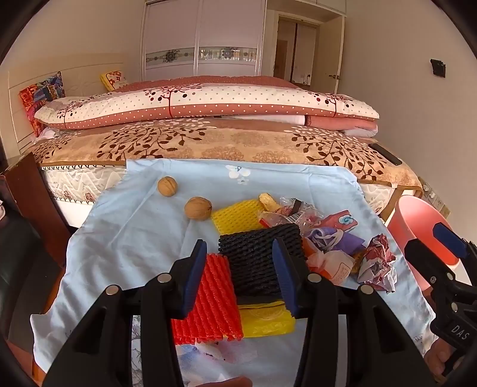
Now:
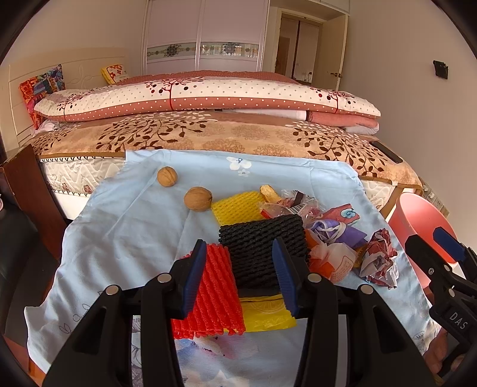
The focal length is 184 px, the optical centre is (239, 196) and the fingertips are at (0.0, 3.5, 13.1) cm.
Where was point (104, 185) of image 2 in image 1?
[106, 195]
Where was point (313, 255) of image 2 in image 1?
[310, 263]
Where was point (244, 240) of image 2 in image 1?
[243, 250]
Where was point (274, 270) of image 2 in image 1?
[274, 275]
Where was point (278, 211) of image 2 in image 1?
[276, 220]
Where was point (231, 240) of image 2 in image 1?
[230, 250]
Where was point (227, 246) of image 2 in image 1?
[227, 255]
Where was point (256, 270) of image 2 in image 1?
[255, 278]
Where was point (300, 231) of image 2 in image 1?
[298, 240]
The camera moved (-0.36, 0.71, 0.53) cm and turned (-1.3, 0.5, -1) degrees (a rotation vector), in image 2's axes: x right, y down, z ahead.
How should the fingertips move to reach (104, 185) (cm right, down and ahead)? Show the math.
In image 1: (106, 195)
Lens distortion: too large to triangulate
Estimated depth ~ 24.4 cm
Right of the camera ~ -22.2 cm
Down from the camera ~ -1.9 cm
Offset = (right, down, depth) - fingertips = (-22.2, -1.9, 24.4) - (0.0, 3.5, 13.1) = (-22.2, -5.4, 11.3) cm
Between the fingers? no
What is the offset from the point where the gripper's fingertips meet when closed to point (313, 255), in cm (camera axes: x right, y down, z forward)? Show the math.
In image 1: (310, 263)
Lens distortion: too large to triangulate
Estimated depth ~ 15.7 cm
Right of the camera ~ 7.0 cm
Down from the camera ~ 5.5 cm
Offset = (right, down, depth) - fingertips = (7.0, 5.5, 15.7) - (0.0, 3.5, 13.1) = (7.0, 2.0, 2.6) cm
Between the fingers? no
